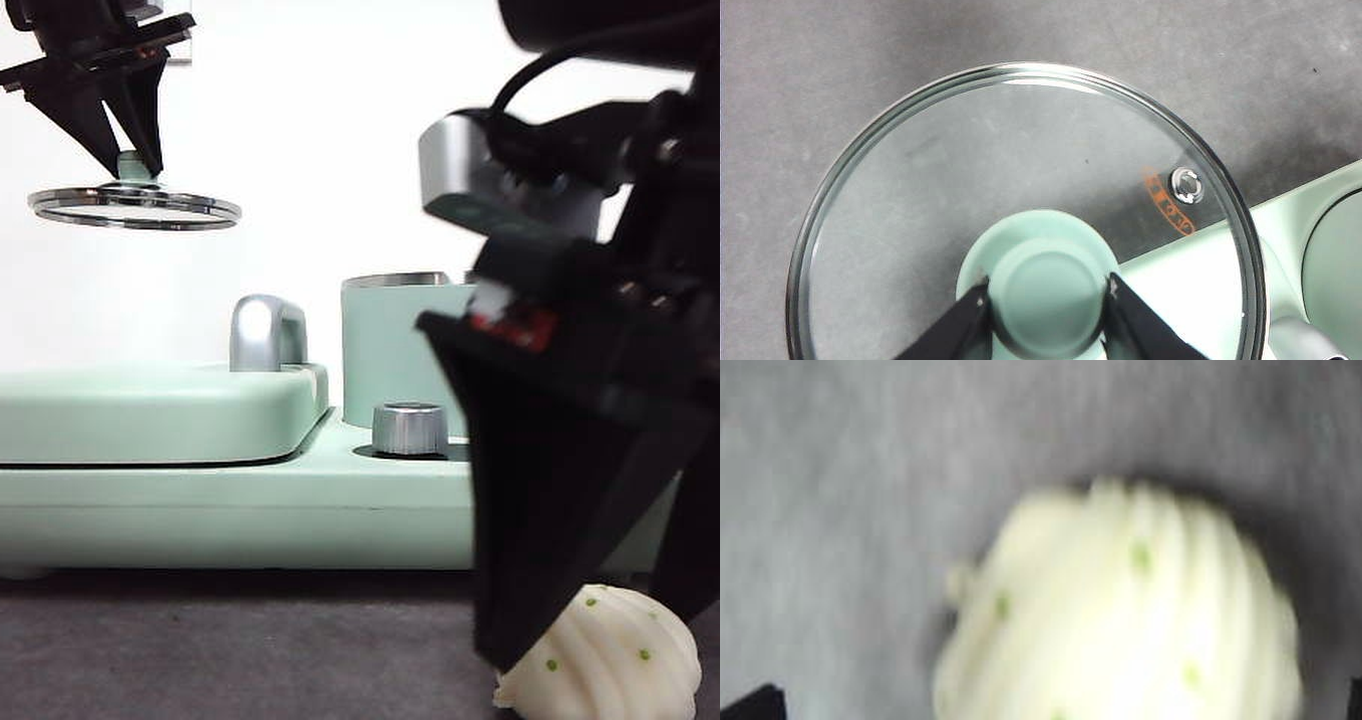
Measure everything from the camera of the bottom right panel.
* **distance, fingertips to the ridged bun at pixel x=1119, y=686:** 1.3 centimetres
